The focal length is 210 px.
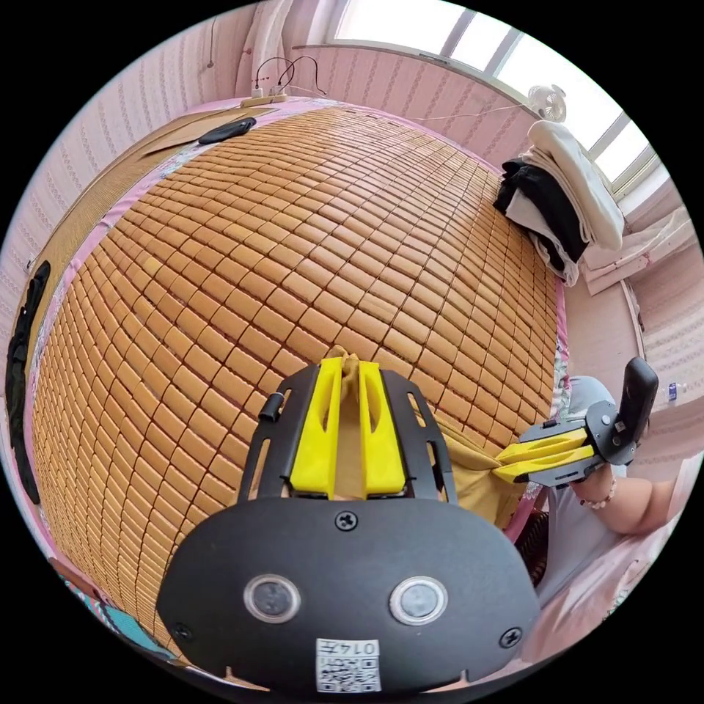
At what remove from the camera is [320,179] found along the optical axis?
26.3 centimetres

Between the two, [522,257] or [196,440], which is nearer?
[196,440]

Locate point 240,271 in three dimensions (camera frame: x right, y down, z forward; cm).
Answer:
(-13.2, -10.1, 20.4)

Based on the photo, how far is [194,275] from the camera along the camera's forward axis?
0.631 feet

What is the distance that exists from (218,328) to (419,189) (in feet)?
1.332

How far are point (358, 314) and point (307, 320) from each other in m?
0.053

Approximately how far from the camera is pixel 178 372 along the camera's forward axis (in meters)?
0.167

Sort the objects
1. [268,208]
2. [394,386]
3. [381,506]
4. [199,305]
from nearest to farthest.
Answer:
[381,506] < [394,386] < [199,305] < [268,208]

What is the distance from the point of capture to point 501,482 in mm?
201

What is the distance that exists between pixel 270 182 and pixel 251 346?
0.929ft

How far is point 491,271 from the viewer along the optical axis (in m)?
0.276

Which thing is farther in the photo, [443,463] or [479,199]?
[479,199]

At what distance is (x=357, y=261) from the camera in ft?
0.760

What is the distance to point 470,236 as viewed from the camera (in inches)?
11.37

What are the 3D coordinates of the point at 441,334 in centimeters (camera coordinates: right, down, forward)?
(10.1, -2.9, 22.8)

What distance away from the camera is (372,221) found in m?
0.254

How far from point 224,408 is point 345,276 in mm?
189

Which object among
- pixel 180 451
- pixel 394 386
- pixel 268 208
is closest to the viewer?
pixel 394 386

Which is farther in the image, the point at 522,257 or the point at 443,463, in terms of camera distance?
the point at 522,257

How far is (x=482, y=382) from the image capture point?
22.5cm

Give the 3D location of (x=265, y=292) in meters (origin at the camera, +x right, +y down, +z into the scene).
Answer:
(-0.096, -0.072, 0.203)

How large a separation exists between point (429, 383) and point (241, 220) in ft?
1.052

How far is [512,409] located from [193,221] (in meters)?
0.532
